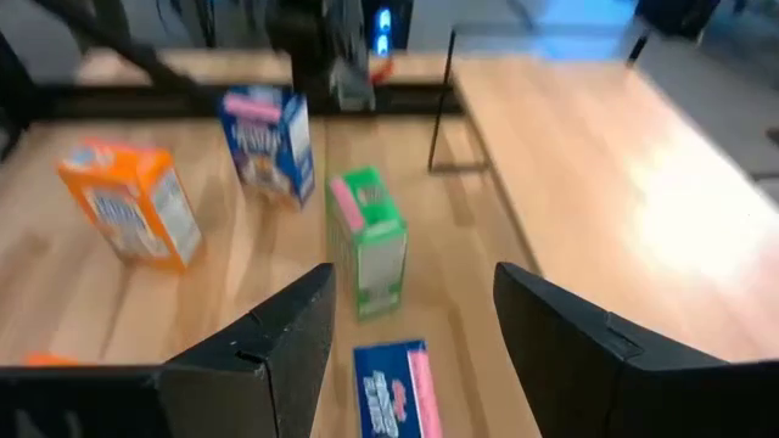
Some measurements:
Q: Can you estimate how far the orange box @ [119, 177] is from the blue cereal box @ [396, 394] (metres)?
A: 0.257 m
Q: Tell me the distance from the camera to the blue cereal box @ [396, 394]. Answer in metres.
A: 0.202 m
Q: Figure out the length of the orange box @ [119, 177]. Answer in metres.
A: 0.131 m
